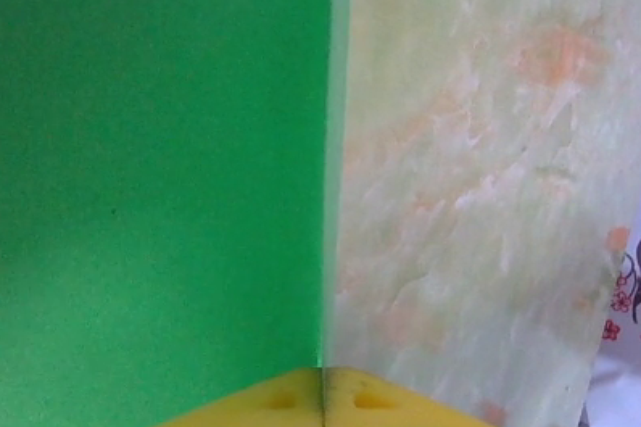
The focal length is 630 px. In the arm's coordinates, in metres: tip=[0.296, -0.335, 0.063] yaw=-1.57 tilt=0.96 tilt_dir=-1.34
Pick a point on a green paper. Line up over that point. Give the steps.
Green paper: at (132, 123)
Where the gripper would land: (132, 273)
Gap right in the image ≈ 0.003 m
Gap up in the image ≈ 0.029 m
Image right, in the arm's axes = (cos(yaw), sin(yaw)) = (cos(-1.57), sin(-1.57)) = (0.001, -1.000)
Image up, in the arm's axes = (-sin(yaw), cos(yaw)) = (1.000, 0.001)
Move = gap right * image right + gap up * image up = 0.003 * (0.001, -1.000) + 0.029 * (1.000, 0.001) = (0.029, -0.003) m
Target = tip + move = (0.296, -0.335) + (0.029, -0.003) = (0.325, -0.338) m
Distance to move = sqrt(0.029^2 + (-0.003)^2) = 0.029 m
Lined up to begin with (within 0.02 m)? 0.029 >= 0.02, so no
